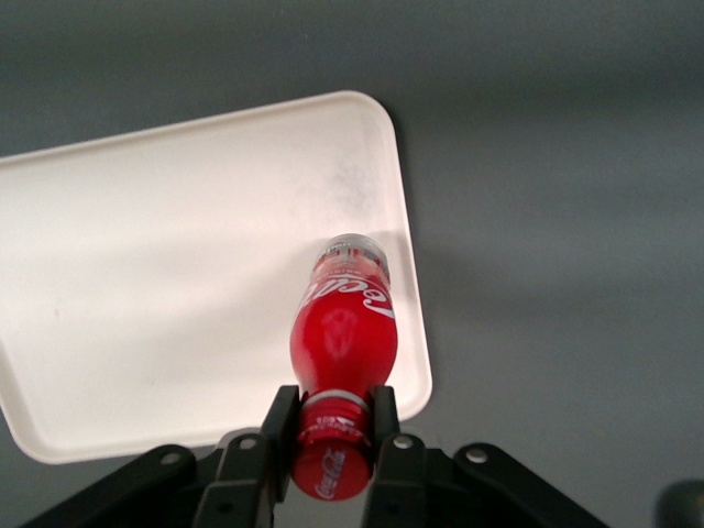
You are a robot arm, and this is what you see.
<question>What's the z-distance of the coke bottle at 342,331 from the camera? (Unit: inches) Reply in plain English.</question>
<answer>In camera coordinates, the coke bottle at 342,331 has a depth of 6.9 in.</answer>
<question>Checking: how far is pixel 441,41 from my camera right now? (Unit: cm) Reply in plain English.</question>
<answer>In this image, the depth of pixel 441,41 is roughly 30.0 cm.</answer>
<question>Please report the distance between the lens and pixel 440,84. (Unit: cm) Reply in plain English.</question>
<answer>From the viewpoint of this photo, pixel 440,84 is 30.7 cm away.</answer>
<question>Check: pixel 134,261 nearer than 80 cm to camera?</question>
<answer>yes</answer>
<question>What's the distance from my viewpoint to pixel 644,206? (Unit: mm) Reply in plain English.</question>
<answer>Pixel 644,206 has a depth from the camera of 323 mm.</answer>
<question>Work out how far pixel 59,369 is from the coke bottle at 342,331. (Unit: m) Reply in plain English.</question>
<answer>Measured in 3D, the distance from pixel 59,369 to the coke bottle at 342,331 is 0.331 m.</answer>
